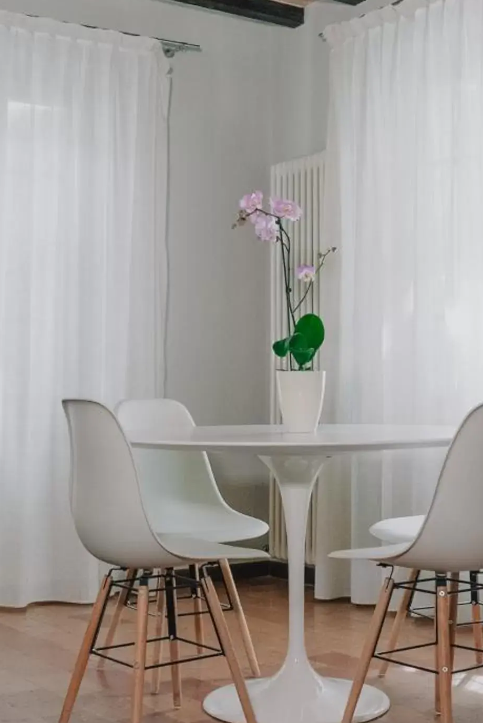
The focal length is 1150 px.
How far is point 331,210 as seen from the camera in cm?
505

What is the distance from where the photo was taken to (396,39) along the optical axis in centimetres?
473

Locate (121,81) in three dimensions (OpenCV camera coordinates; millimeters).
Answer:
(-536, -1257, 5168)

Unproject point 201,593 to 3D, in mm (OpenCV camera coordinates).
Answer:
(-106, 628, 3174)

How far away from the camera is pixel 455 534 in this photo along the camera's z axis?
2709mm

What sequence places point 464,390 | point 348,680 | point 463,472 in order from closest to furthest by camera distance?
point 463,472, point 348,680, point 464,390

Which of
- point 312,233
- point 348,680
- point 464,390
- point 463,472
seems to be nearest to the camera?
point 463,472

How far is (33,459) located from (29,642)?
36.4 inches

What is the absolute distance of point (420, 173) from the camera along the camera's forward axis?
4571 millimetres

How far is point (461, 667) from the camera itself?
3649 mm

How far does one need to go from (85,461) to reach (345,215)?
7.78 ft

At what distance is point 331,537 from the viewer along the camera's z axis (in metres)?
4.98

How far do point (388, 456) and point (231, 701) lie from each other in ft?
5.41

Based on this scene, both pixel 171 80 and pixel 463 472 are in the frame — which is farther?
pixel 171 80

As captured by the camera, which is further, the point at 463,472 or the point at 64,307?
the point at 64,307

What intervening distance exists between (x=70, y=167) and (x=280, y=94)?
1250 mm

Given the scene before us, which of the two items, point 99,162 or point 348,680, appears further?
point 99,162

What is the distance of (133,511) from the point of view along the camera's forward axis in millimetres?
2799

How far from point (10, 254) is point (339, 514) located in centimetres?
178

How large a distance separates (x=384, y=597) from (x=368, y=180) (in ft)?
7.81

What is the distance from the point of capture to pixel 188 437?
326 centimetres

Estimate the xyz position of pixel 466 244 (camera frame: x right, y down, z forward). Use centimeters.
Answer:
(87, -45, 438)

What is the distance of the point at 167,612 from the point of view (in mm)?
3352
